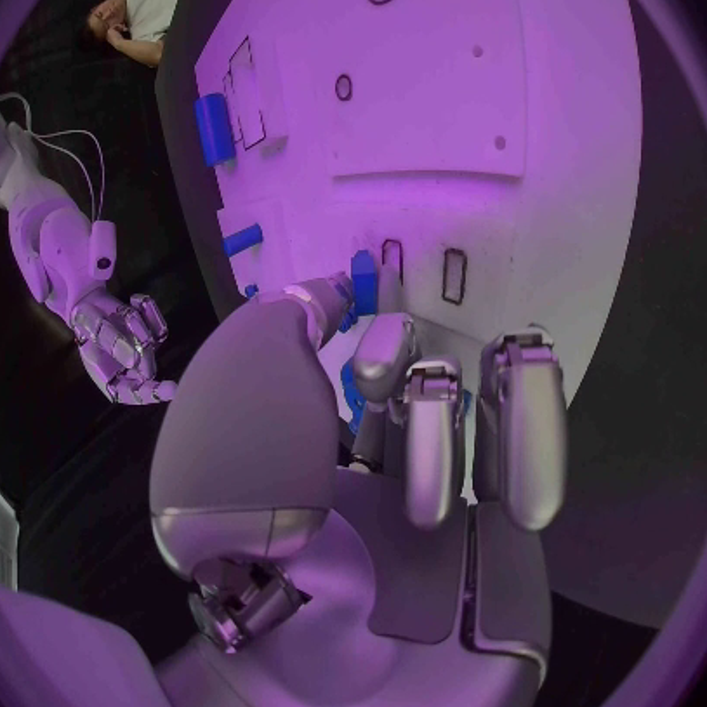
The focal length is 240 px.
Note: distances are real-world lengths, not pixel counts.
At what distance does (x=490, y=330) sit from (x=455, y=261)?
35mm

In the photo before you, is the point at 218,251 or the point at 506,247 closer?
the point at 506,247

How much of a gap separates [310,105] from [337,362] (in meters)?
0.18

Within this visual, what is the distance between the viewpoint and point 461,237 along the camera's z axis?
0.327 feet

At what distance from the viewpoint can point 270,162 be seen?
171 millimetres

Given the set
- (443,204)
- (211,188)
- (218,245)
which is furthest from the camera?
(218,245)

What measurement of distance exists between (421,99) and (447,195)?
0.126 ft

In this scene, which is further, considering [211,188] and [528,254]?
[211,188]

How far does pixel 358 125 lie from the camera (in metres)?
0.10

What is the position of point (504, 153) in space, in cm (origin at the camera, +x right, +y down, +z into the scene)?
(6.1, -6.2, 6.9)

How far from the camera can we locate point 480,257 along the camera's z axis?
0.10 meters

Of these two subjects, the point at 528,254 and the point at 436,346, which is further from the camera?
the point at 436,346

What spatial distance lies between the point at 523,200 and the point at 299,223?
16.4 cm

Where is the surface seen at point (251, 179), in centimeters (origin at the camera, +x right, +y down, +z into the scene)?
(-10.5, -14.2, 20.2)

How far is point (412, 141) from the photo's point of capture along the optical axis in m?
0.09

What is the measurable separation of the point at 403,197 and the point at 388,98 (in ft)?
0.14

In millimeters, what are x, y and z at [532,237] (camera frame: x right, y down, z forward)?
(80, -40, 82)

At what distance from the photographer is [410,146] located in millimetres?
92

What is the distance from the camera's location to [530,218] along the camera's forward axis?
0.08 meters

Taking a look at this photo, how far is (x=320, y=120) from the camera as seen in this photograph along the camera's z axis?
0.375 ft

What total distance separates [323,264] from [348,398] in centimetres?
10.2

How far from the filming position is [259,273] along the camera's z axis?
0.820 ft

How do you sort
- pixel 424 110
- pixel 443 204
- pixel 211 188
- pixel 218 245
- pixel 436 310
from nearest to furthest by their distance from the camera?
1. pixel 424 110
2. pixel 443 204
3. pixel 436 310
4. pixel 211 188
5. pixel 218 245
